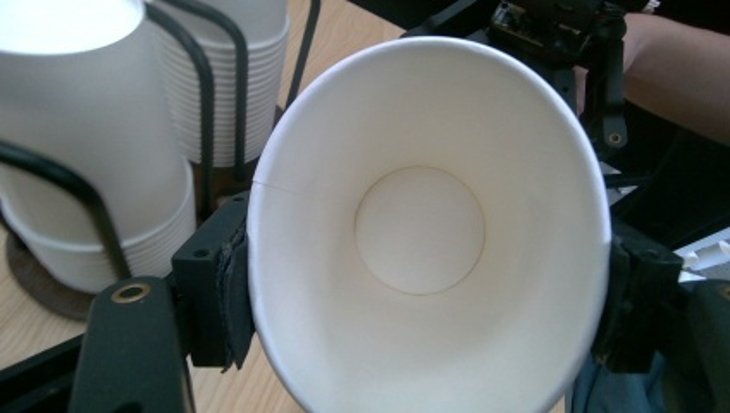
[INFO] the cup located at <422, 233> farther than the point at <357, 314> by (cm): 2.2
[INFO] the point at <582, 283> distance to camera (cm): 7.3
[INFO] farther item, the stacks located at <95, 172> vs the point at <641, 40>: point at <641, 40>
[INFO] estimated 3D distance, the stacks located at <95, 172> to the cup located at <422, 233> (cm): 11.7
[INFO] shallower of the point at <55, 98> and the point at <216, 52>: point at <55, 98>
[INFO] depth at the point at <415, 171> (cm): 11.4
